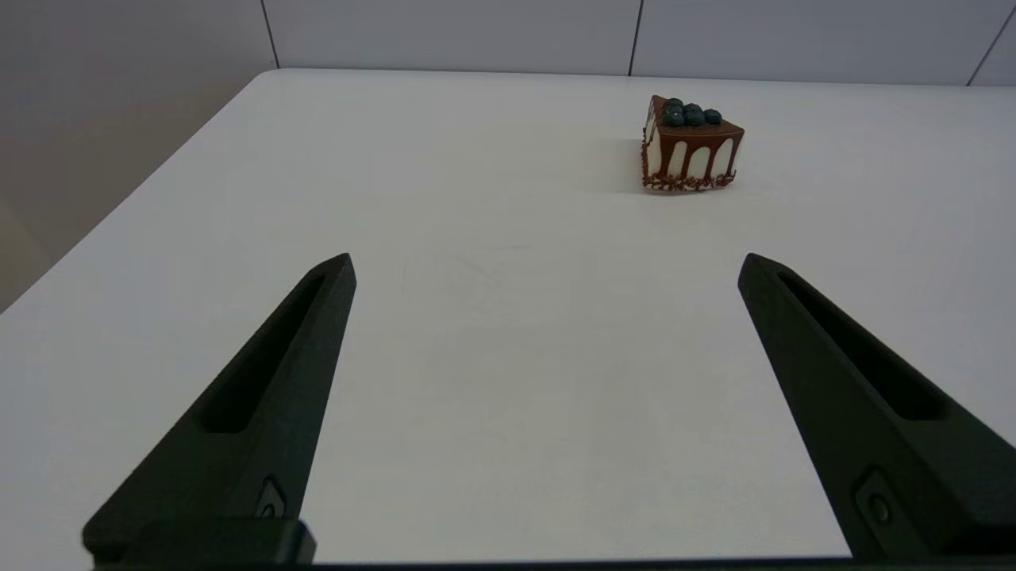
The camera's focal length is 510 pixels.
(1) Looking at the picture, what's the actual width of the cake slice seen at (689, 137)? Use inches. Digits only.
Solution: 2.7
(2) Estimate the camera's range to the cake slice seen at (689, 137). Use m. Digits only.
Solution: 0.362
